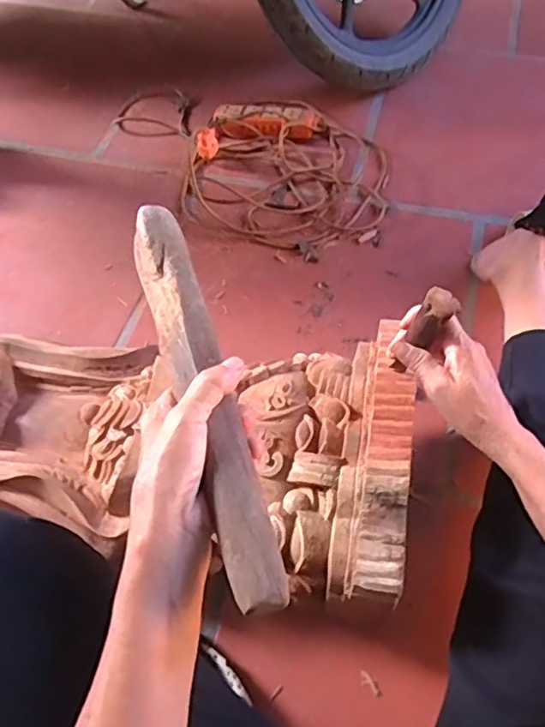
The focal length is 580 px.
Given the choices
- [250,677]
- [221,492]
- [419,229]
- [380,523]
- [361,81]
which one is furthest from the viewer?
[361,81]

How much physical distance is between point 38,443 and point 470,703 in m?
0.511

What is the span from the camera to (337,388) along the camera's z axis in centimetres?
61.9

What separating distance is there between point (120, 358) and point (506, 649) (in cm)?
51.4

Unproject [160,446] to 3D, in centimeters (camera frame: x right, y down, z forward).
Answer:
(-6.9, 5.1, 35.9)

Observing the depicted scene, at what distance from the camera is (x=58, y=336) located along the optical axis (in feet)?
3.054

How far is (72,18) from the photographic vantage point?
1440mm

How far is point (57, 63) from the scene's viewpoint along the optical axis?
1490 millimetres

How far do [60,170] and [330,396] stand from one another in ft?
2.636

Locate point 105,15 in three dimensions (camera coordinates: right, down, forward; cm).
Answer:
(-40.9, -85.5, 143.0)

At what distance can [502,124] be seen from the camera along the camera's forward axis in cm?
118.1

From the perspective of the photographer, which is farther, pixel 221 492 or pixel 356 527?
pixel 356 527

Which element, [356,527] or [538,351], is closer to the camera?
[356,527]

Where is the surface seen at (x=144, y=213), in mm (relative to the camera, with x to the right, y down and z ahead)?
(-106, -124, 484)

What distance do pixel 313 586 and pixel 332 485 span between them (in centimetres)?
10.3

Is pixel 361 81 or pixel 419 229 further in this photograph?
pixel 361 81

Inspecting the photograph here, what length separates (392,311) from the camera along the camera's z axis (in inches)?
35.81

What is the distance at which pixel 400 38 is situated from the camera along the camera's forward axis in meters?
1.173

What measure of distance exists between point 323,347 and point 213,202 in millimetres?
345

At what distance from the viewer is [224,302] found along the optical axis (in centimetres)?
94.2

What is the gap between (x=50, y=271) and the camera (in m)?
0.991

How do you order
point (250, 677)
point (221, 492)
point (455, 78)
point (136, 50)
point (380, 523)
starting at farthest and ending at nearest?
point (136, 50) > point (455, 78) > point (250, 677) > point (380, 523) > point (221, 492)

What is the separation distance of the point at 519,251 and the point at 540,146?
15.92 inches
